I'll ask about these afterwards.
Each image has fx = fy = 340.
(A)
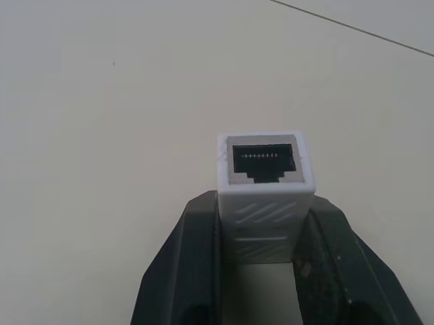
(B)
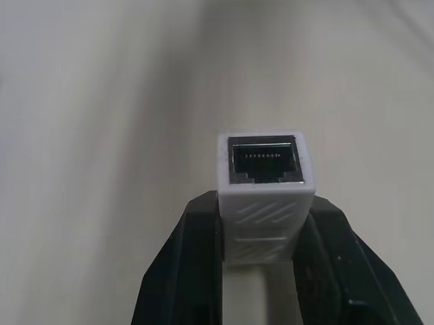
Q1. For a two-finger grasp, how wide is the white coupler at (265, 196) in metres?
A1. 0.021 m

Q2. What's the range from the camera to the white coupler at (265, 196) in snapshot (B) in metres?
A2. 0.073 m

